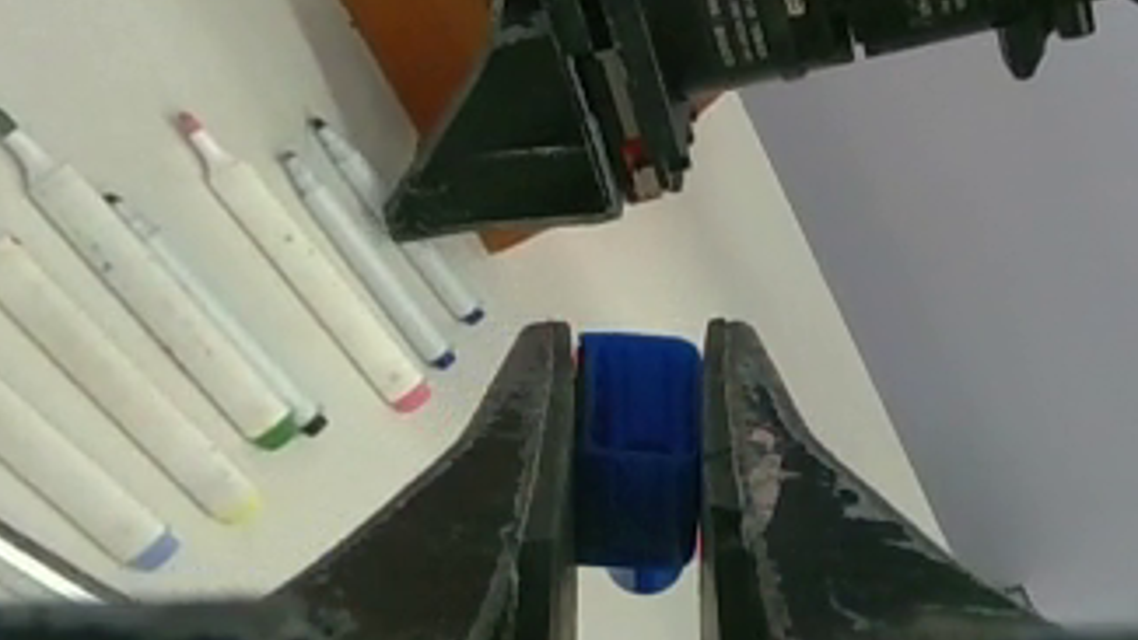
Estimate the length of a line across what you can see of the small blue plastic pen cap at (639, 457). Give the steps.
Actual size: about 2.5 cm
Endpoints: (639, 333), (639, 592)
Size in pixels = 592 - 333 = 259 px
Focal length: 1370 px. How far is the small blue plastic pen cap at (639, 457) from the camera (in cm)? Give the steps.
Depth = focal length * actual size / size in pixels = 1370 * 2.5 / 259 = 13.2 cm
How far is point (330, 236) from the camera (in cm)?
42.1
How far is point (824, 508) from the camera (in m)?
0.09
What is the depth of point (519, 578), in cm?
8.1
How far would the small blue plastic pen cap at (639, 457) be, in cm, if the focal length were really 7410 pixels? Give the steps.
Depth = focal length * actual size / size in pixels = 7410 * 2.5 / 259 = 71.5 cm
